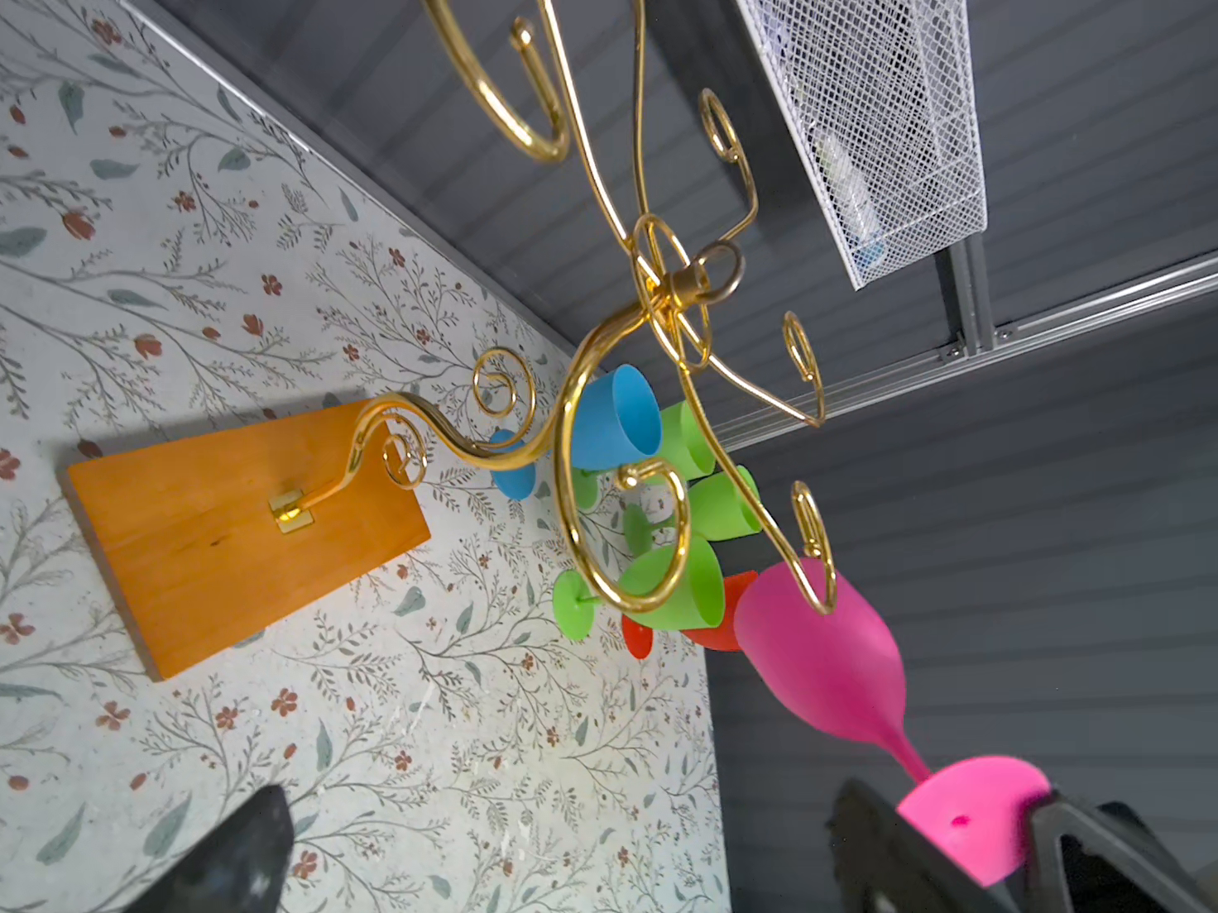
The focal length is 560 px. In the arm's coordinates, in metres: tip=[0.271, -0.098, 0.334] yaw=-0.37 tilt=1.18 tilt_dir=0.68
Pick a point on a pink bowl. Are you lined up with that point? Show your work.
Pink bowl: pixel (826, 654)
Where the gripper would land if lowered vertically: (64, 801)
Offset right in the picture ≈ 0.264 m
Offset up in the picture ≈ 0.068 m
Picture right, in the arm's axes = (cos(yaw), sin(yaw)) = (cos(-0.37), sin(-0.37)) = (0.932, -0.362)
Picture up, in the arm's axes = (-sin(yaw), cos(yaw)) = (0.362, 0.932)
Move = offset right × picture right + offset up × picture up = 0.264 × (0.932, -0.362) + 0.068 × (0.362, 0.932) = (0.271, -0.032) m
New position = tip + move = (0.271, -0.098) + (0.271, -0.032) = (0.542, -0.130) m
Length of the move = √(0.271² + (-0.032)²) = 0.273 m
Lined up (within 0.02 m)? 0.273 ≥ 0.02, so no
